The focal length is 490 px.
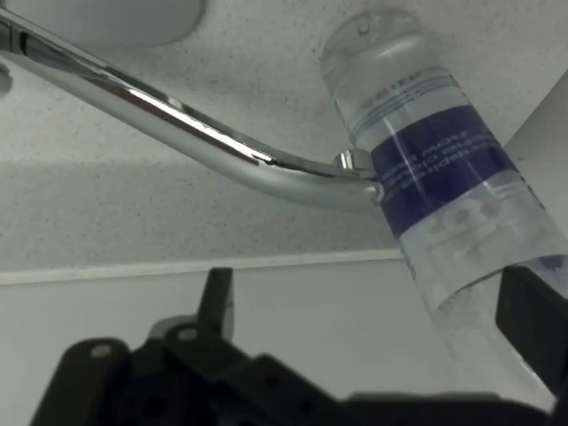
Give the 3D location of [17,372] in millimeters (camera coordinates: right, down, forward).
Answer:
(-155, 93, 280)

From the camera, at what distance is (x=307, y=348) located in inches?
13.12

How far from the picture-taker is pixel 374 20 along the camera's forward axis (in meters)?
0.33

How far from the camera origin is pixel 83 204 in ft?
1.15

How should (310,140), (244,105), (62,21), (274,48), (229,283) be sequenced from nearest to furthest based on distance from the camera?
(229,283)
(62,21)
(274,48)
(244,105)
(310,140)

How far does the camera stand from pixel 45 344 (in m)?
0.29

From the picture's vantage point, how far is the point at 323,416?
82mm

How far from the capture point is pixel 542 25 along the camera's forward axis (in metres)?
0.38

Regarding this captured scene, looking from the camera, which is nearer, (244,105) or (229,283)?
(229,283)

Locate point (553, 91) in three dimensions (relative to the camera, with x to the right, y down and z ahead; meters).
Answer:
(0.274, -0.124, 0.514)

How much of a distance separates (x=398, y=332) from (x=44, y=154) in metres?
0.29

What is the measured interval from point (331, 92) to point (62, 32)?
6.94 inches

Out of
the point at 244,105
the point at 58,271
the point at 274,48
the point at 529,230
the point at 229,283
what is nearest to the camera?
the point at 229,283

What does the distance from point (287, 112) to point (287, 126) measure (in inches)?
0.62

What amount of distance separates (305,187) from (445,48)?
0.667ft

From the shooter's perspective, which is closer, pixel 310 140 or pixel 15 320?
pixel 15 320

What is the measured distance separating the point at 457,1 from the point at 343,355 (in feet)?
0.83

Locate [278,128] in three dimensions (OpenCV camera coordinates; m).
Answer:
(-0.005, -0.068, 0.396)

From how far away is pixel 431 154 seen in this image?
27.8 cm

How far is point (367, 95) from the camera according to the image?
1.045 ft

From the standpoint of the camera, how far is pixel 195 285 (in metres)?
0.34

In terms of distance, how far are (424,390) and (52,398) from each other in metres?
0.29

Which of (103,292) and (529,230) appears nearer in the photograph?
(529,230)
